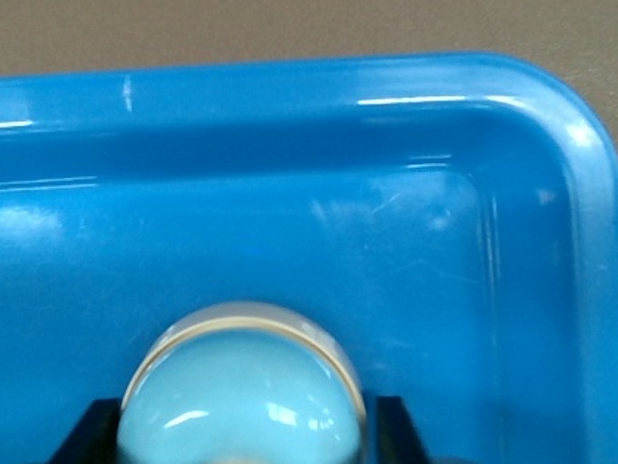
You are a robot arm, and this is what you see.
Query: Seen from the camera, which is farther off, the point at (65, 389) or the point at (394, 441)? Answer in a sentence.
Result: The more distant is the point at (65, 389).
Query: what is distance between the point at (137, 461) and the point at (532, 369)
Give it in centimetres. Tell me briefly.
Result: Straight line: 10.0 cm.
Query: How far away from the viewer does the point at (126, 442) sit (centimetres)? Tell me briefly.
Result: About 12.5 cm from the camera.
Query: how much farther is the point at (89, 172) compared to the point at (137, 461)
Give it in centimetres. Tell me briefly.
Result: 3.0 cm more distance.
Query: how far apart the point at (126, 442) and the point at (89, 172)
Give it in centimetres. Answer in a sentence.
Result: That's roughly 7.0 cm.
Query: So how far away from us is the point at (123, 340) in this picture (centimetres)? Tell me briefly.
Result: 16.0 cm.
Query: What distance separates the point at (532, 369) from the camera (centimetres)? Answer in a sentence.
Result: Its depth is about 15.3 cm.
